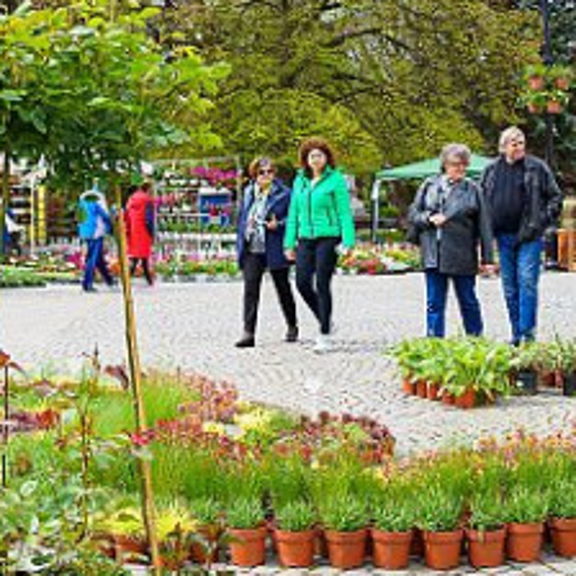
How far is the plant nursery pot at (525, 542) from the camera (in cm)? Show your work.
Endpoints: (525, 523), (525, 564)
Physical size ≈ 17.9 cm
Size in pixels = 564 - 523 = 41 px
Focal length ≈ 1390 px
Distance from the camera = focal length * physical size / size in pixels = 1390 * 17.9 / 41 = 606.9 cm
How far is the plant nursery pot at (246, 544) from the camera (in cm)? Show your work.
Endpoints: (248, 527), (248, 568)
Physical size ≈ 18.0 cm
Size in pixels = 568 - 527 = 41 px
Distance from the camera = focal length * physical size / size in pixels = 1390 * 18.0 / 41 = 610.2 cm
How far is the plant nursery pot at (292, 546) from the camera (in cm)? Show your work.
Endpoints: (274, 547), (316, 547)
Physical size ≈ 18.2 cm
Size in pixels = 316 - 274 = 42 px
Distance from the camera = focal length * physical size / size in pixels = 1390 * 18.2 / 42 = 602.3 cm
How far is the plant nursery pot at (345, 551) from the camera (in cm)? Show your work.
Endpoints: (325, 547), (368, 547)
Physical size ≈ 18.6 cm
Size in pixels = 368 - 325 = 43 px
Distance from the camera = focal length * physical size / size in pixels = 1390 * 18.6 / 43 = 601.3 cm
